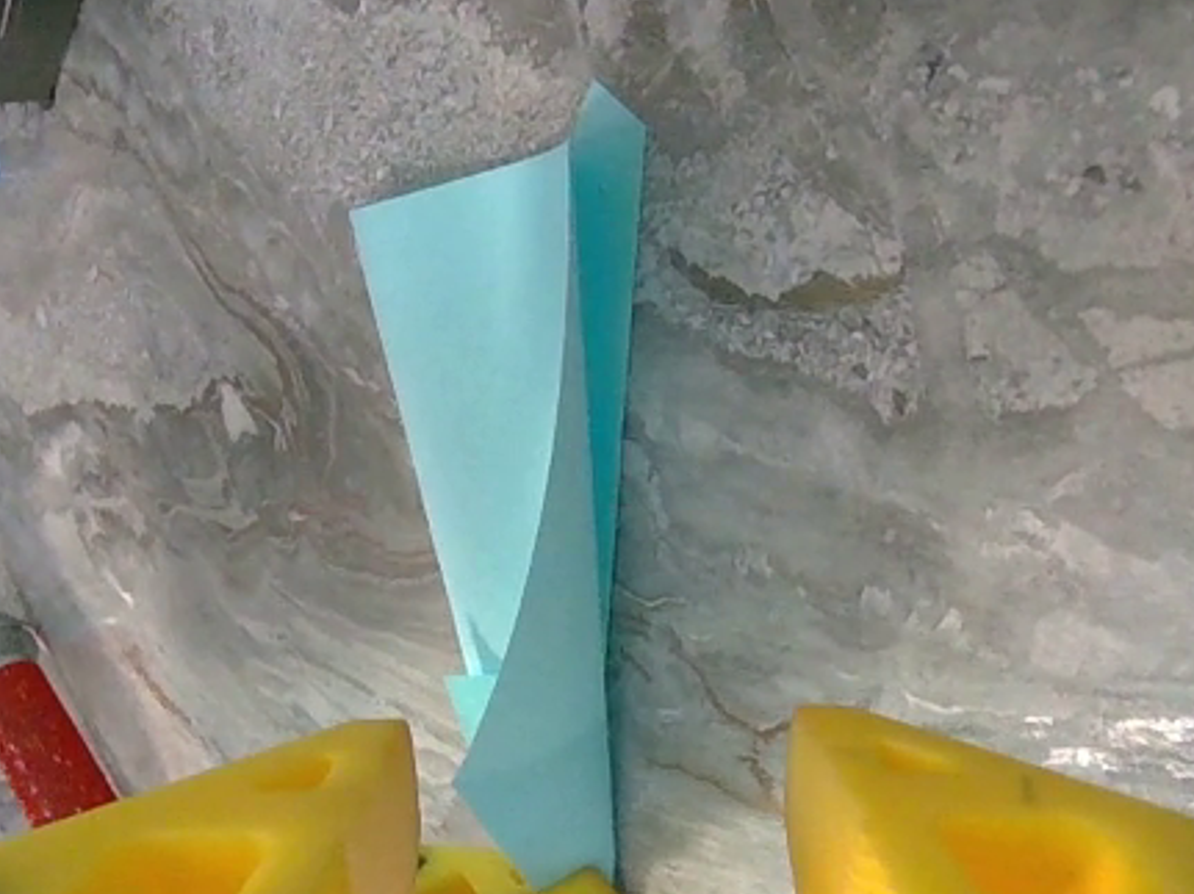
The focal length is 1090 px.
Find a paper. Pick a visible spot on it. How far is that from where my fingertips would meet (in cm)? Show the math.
Where the fingertips would meet: pixel (603, 764), depth ≈ 9.3 cm
Paper: pixel (505, 269), depth ≈ 19.2 cm
Forward = object depth − fingertip depth = 19.2 − 9.3 = 9.9 cm
Right of the fingertips ≈ -1.6 cm
Down from the fingertips ≈ -5.1 cm
Straight-line distance = √(forward² + right² + down²) = √(9.9² + (-1.6)² + (-5.1)²) = 11.3 cm
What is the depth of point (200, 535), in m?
0.362
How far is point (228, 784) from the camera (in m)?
0.077
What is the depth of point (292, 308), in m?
0.268
